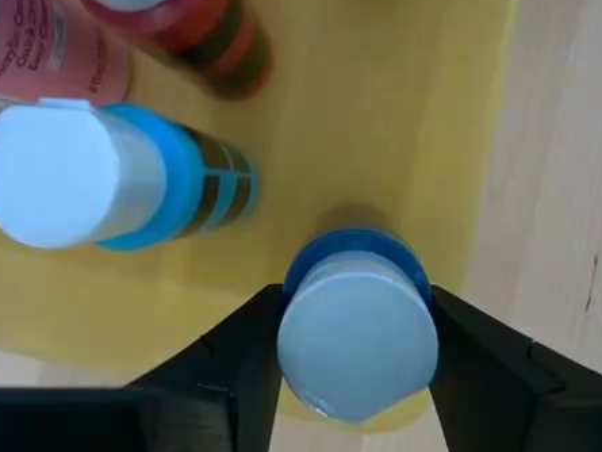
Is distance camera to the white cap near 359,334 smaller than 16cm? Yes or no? yes
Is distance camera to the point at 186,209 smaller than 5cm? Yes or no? no
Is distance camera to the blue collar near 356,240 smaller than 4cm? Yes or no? no
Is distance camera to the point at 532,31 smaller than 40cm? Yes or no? yes
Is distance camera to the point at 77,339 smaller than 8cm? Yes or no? no
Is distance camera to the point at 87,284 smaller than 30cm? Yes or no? yes
